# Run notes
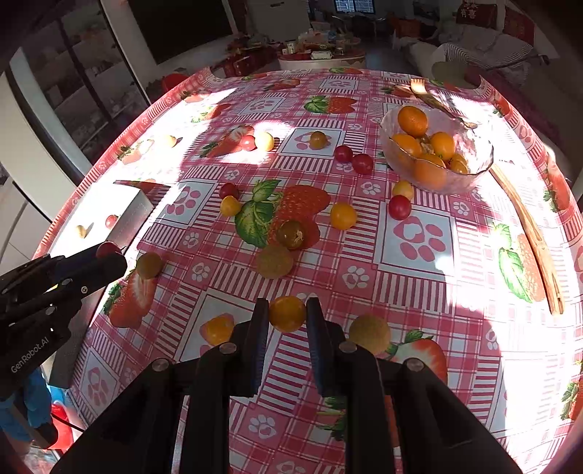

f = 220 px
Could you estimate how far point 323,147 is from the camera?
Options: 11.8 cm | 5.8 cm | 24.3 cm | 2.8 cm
24.3 cm
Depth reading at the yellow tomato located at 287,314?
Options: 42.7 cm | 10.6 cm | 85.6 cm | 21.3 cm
10.6 cm
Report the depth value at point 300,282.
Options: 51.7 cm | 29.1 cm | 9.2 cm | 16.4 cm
16.4 cm
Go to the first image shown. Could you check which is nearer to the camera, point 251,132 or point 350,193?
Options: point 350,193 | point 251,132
point 350,193
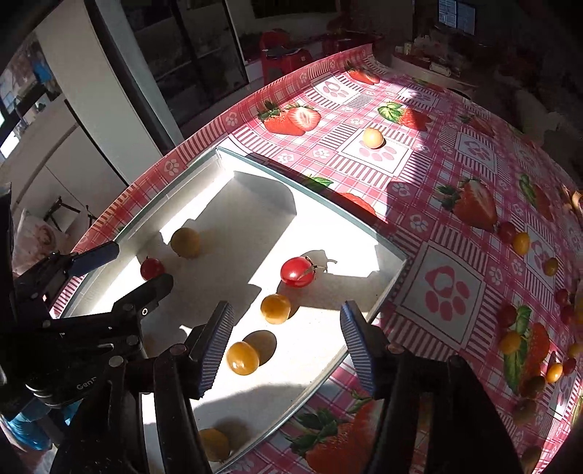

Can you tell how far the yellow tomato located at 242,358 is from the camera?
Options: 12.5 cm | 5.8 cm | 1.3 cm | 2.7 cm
12.5 cm
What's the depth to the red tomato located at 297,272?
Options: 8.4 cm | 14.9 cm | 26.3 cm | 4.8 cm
14.9 cm
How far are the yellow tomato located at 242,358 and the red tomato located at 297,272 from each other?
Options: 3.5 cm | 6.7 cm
6.7 cm
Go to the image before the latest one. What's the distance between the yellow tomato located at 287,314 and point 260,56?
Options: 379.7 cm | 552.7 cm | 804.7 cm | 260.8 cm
379.7 cm
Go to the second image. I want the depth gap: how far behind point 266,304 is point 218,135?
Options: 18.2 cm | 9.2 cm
9.2 cm
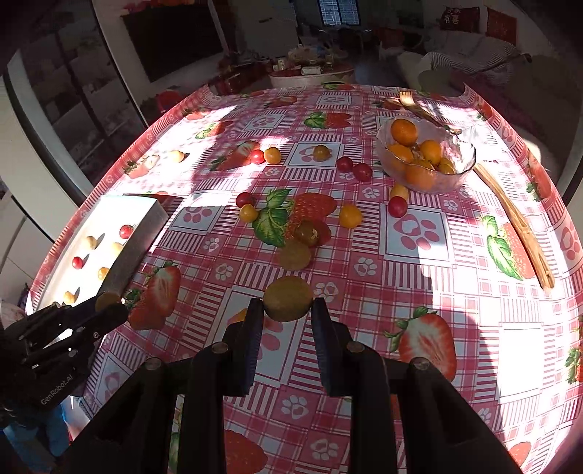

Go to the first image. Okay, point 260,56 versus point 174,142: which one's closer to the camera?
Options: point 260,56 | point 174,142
point 174,142
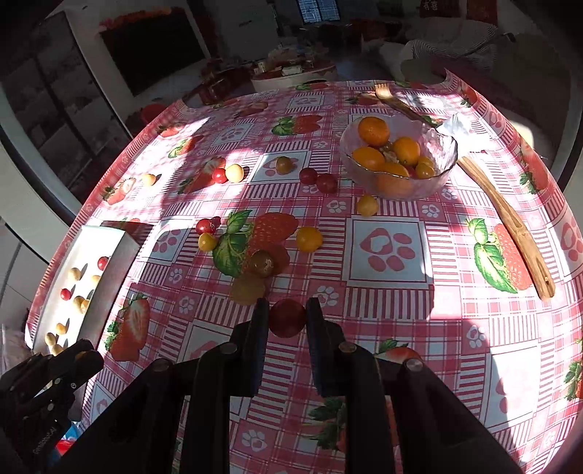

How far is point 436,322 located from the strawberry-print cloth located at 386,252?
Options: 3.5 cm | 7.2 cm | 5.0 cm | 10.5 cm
7.2 cm
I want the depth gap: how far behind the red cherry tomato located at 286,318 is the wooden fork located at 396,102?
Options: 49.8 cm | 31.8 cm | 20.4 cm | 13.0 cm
20.4 cm
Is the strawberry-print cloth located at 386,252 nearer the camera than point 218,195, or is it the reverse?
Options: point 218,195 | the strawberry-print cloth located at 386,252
the strawberry-print cloth located at 386,252
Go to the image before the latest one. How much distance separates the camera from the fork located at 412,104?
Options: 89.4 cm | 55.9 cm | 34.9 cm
34.9 cm
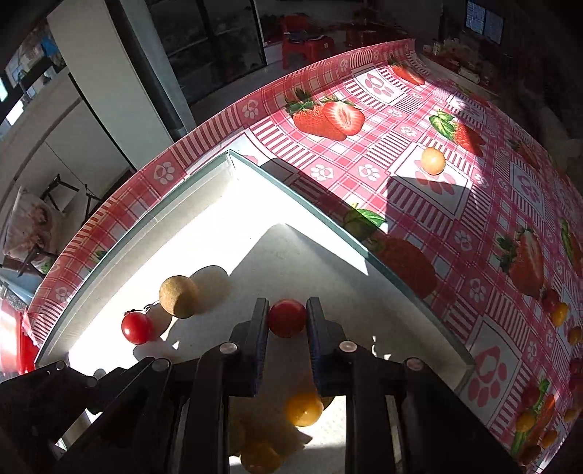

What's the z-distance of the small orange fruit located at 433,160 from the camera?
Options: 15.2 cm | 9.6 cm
15.2 cm
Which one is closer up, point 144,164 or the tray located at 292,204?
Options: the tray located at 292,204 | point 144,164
the tray located at 292,204
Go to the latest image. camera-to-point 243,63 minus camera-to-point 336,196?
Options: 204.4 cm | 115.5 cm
115.5 cm
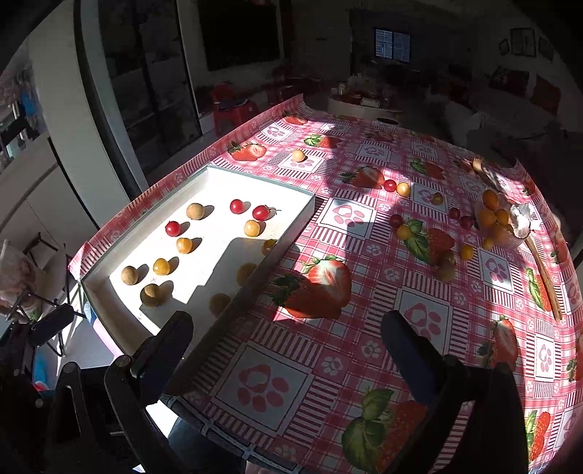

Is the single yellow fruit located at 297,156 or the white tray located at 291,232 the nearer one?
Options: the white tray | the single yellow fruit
the white tray
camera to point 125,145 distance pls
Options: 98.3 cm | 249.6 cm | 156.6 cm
98.3 cm
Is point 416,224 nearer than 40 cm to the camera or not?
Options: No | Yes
Yes
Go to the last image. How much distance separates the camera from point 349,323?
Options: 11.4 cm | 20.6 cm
20.6 cm
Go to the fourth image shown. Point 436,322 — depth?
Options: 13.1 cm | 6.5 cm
13.1 cm
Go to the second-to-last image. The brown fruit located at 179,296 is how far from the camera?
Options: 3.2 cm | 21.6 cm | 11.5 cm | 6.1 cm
11.5 cm
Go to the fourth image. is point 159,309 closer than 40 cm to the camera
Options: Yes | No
Yes
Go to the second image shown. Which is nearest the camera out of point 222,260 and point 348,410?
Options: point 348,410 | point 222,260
point 348,410
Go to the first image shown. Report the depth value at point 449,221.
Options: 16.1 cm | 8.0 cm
16.1 cm
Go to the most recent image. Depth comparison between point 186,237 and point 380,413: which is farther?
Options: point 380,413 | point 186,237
point 186,237
